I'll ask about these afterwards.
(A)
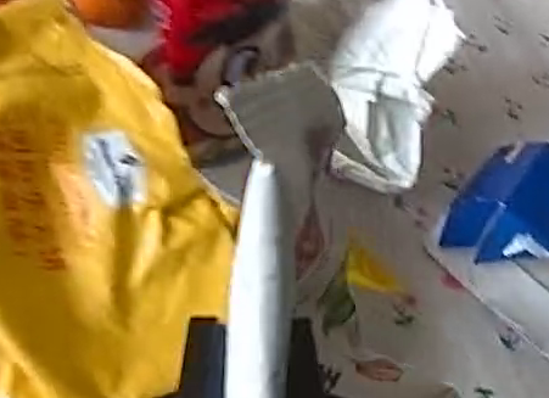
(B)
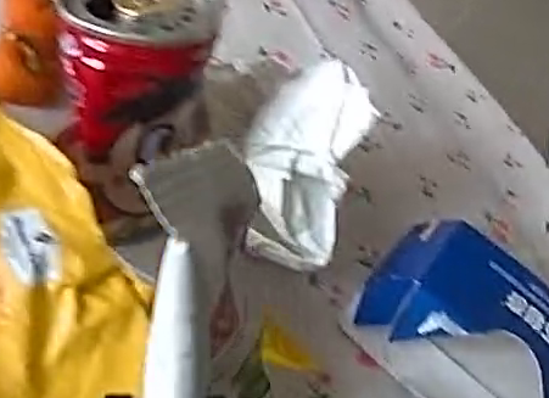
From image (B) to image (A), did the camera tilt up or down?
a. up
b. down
b. down
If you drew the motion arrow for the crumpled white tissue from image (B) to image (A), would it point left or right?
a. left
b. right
b. right
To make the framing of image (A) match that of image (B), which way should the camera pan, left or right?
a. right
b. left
a. right
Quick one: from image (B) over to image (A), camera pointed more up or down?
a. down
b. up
a. down
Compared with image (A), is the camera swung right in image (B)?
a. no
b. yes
b. yes
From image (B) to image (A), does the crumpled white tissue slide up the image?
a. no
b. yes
b. yes
